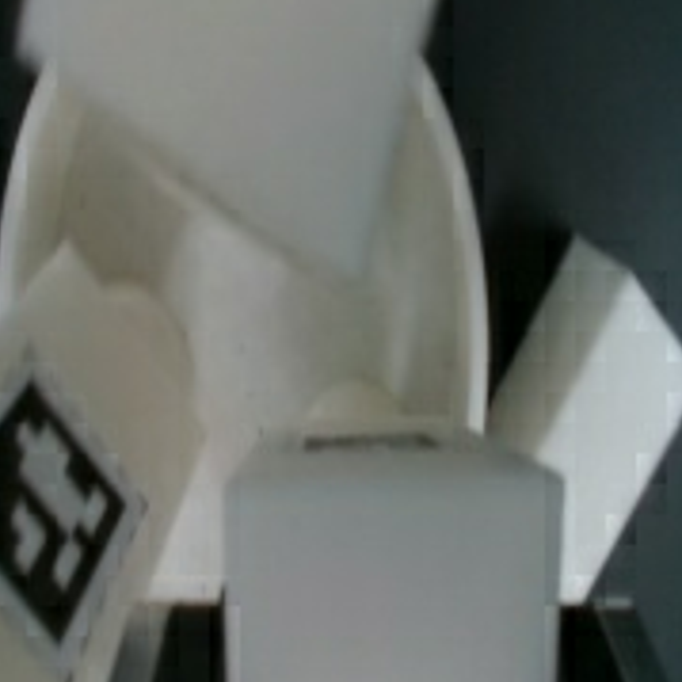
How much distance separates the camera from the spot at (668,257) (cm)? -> about 14.9cm
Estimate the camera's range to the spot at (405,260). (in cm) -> about 13.6cm
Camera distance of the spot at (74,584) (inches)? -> about 3.6in
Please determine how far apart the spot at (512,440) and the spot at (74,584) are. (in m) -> about 0.090m
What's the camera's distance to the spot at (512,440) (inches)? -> about 5.3in
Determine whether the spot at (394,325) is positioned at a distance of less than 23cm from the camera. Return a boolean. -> true
